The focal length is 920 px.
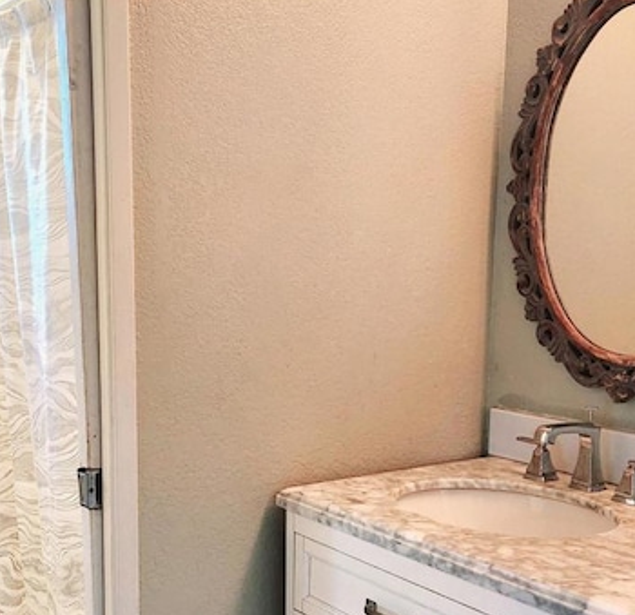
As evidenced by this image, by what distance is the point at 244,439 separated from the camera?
5.59ft

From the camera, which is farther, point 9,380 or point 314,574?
point 9,380

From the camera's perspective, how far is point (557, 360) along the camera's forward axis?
1.94 m

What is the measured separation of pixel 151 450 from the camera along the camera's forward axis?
159 cm

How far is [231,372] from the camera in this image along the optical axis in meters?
1.68

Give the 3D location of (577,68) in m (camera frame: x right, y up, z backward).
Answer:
(0.51, 0.47, -1.91)

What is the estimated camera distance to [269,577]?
69.0 inches

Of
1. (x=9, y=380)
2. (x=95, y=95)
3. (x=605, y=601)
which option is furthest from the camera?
(x=9, y=380)

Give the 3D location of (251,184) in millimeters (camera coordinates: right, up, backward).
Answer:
(-122, 223, -1695)

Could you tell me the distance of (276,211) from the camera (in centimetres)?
173

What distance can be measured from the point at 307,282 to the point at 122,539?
0.60 metres

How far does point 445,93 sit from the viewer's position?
6.47 ft

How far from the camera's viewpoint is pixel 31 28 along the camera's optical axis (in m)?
2.10

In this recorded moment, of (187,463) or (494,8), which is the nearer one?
(187,463)

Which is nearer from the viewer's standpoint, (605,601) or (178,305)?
(605,601)

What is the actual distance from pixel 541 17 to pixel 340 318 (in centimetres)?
76

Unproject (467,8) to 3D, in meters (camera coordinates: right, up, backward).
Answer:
(0.30, 0.61, -1.99)

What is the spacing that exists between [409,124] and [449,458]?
0.72m

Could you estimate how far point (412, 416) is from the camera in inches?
77.1

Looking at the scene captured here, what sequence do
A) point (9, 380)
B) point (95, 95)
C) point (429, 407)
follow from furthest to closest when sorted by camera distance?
point (9, 380)
point (429, 407)
point (95, 95)

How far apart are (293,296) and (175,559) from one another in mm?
538

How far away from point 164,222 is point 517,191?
81 cm

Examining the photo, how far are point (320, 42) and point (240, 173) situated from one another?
0.99ft
